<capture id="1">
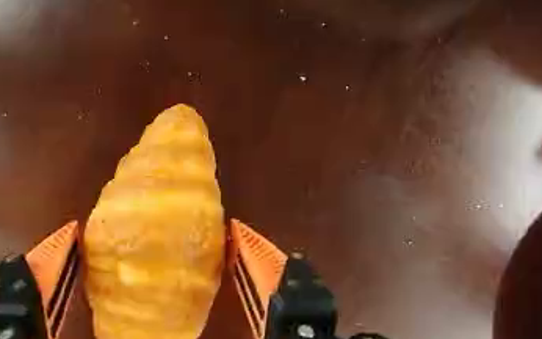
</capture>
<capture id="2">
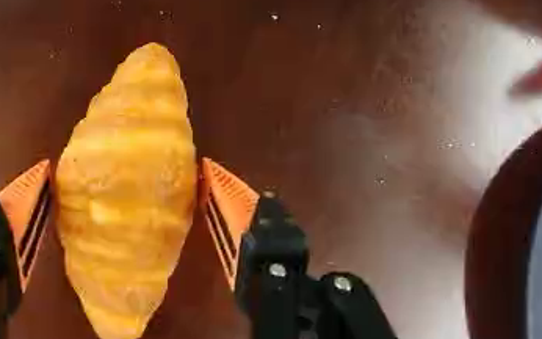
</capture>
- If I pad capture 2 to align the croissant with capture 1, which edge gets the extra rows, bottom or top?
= top
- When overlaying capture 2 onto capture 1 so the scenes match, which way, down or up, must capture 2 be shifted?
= down
